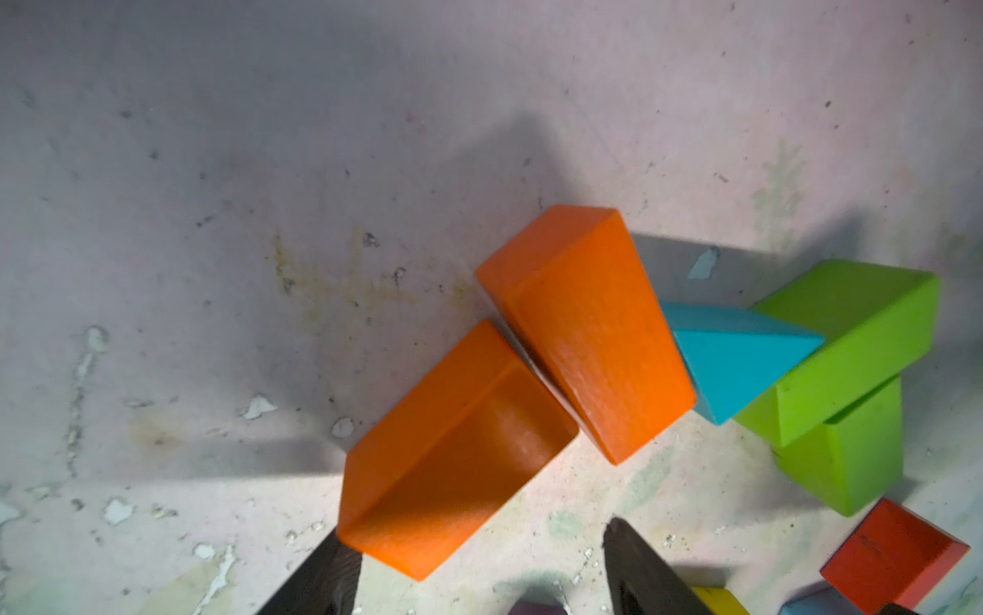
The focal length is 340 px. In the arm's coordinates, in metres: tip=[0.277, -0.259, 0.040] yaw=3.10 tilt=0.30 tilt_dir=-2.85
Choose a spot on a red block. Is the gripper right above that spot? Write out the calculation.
Red block: pixel (885, 552)
Where the gripper would land: (484, 515)
Gap right in the picture ≈ 0.242 m
Gap up in the picture ≈ -0.107 m
Picture right, in the arm's axes = (cos(yaw), sin(yaw)) = (cos(3.10), sin(3.10)) = (-0.999, 0.042)
Picture up, in the arm's axes = (-sin(yaw), cos(yaw)) = (-0.042, -0.999)
Move = gap right · picture right + gap up · picture up = 0.242 · (-0.999, 0.042) + (-0.107) · (-0.042, -0.999) = (-0.237, 0.117) m
New position = tip + move = (0.277, -0.259) + (-0.237, 0.117) = (0.040, -0.142) m
Length of the move = √((-0.237)² + 0.117²) = 0.264 m
Lined up (within 0.02 m)? 0.264 ≥ 0.02, so no
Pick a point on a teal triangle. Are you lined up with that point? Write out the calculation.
Teal triangle: pixel (742, 349)
Where the gripper would land: (484, 515)
Gap right in the picture ≈ 0.072 m
Gap up in the picture ≈ 0.040 m
Picture right, in the arm's axes = (cos(yaw), sin(yaw)) = (cos(3.10), sin(3.10)) = (-0.999, 0.042)
Picture up, in the arm's axes = (-sin(yaw), cos(yaw)) = (-0.042, -0.999)
Move = gap right · picture right + gap up · picture up = 0.072 · (-0.999, 0.042) + 0.040 · (-0.042, -0.999) = (-0.074, -0.037) m
New position = tip + move = (0.277, -0.259) + (-0.074, -0.037) = (0.203, -0.296) m
Length of the move = √((-0.074)² + (-0.037)²) = 0.083 m
Lined up (within 0.02 m)? 0.083 ≥ 0.02, so no
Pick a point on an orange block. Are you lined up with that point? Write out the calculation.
Orange block: pixel (564, 280)
Where the gripper would land: (484, 515)
Gap right in the picture ≈ 0.016 m
Gap up in the picture ≈ 0.063 m
Picture right, in the arm's axes = (cos(yaw), sin(yaw)) = (cos(3.10), sin(3.10)) = (-0.999, 0.042)
Picture up, in the arm's axes = (-sin(yaw), cos(yaw)) = (-0.042, -0.999)
Move = gap right · picture right + gap up · picture up = 0.016 · (-0.999, 0.042) + 0.063 · (-0.042, -0.999) = (-0.019, -0.062) m
New position = tip + move = (0.277, -0.259) + (-0.019, -0.062) = (0.258, -0.321) m
Length of the move = √((-0.019)² + (-0.062)²) = 0.065 m
Lined up (within 0.02 m)? 0.065 ≥ 0.02, so no
